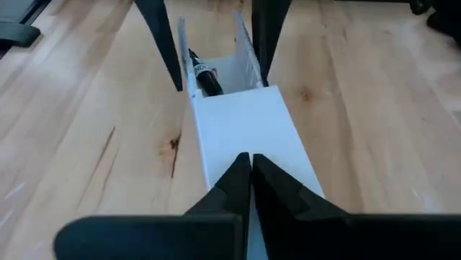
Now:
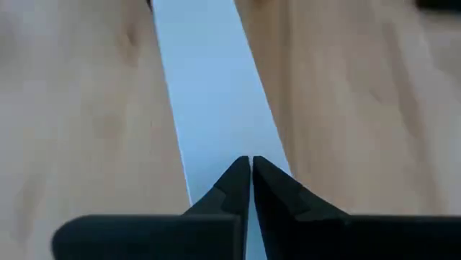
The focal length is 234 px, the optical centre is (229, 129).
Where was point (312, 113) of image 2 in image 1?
hidden
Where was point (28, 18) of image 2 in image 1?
[58, 115]
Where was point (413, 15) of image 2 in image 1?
out of view
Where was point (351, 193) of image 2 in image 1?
out of view
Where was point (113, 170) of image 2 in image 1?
out of view
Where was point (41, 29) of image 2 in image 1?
[69, 127]
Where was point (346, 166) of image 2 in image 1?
out of view
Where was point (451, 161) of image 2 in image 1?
out of view
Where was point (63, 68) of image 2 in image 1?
[86, 175]
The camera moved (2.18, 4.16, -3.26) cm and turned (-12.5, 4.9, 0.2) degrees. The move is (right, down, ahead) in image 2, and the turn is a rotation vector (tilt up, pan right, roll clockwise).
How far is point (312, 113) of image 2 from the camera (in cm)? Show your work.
In image 1: hidden, so can't triangulate
Depth by eye ~ 17.6 cm
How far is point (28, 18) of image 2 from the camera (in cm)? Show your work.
In image 1: (58, 115)
Lens distortion: small
With the camera's turn undone = (58, 115) rotated by (12.5, -4.9, -0.2) degrees = (17, 60)
Parallax in y = 60 - 18 = 42 px
Pixels from centre = 60 - 129 = -69 px
Depth = (focal length * move down - pixels from centre * move ahead) / parallax = (234 * 4.16 - (-69) * (-3.26)) / 42 = (973.44 - 224.94) / 42 = 748.5 / 42 = 17.8 cm
